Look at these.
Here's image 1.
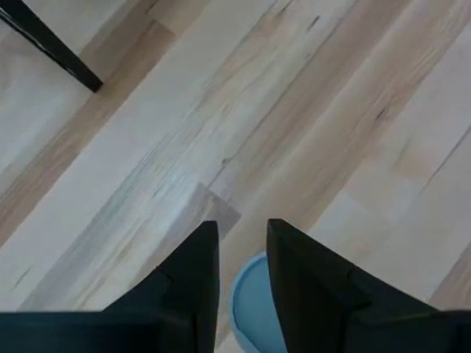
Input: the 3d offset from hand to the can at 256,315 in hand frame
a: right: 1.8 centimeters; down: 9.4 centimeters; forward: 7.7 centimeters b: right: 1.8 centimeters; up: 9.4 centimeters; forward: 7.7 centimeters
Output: a
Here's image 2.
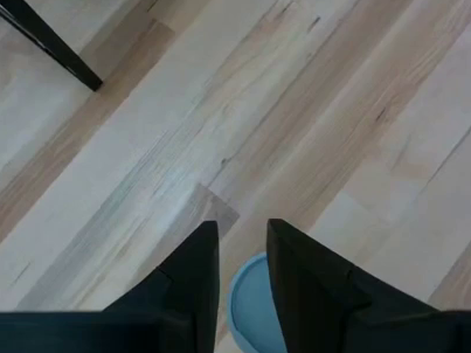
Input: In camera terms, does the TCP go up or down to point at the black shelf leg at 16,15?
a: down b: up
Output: b
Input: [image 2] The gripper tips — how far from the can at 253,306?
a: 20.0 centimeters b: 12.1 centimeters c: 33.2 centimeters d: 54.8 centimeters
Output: b
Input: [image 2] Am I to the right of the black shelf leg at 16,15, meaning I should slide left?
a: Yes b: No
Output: a
